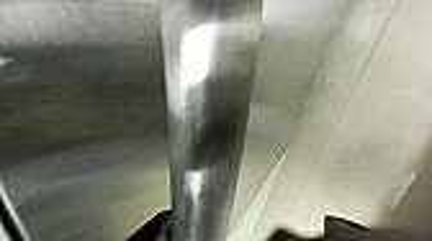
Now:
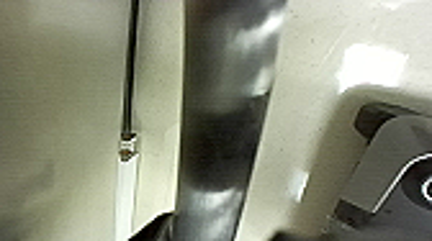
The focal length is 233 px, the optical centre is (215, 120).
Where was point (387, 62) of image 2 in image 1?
out of view
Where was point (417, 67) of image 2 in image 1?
out of view
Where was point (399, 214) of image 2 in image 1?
out of view
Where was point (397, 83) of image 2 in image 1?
out of view
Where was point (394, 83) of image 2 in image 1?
out of view
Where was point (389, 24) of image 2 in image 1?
out of view
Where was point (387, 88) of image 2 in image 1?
out of view
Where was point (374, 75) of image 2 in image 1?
out of view
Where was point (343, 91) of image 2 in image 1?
out of view
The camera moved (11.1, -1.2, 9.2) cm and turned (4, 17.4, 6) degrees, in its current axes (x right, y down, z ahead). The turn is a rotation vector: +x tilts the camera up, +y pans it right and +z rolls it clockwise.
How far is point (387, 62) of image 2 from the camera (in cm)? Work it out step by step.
Match in image 1: out of view, so can't triangulate
Depth by eye ~ 57.8 cm
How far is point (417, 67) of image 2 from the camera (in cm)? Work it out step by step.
Match in image 1: out of view, so can't triangulate
Depth by eye ~ 56.6 cm
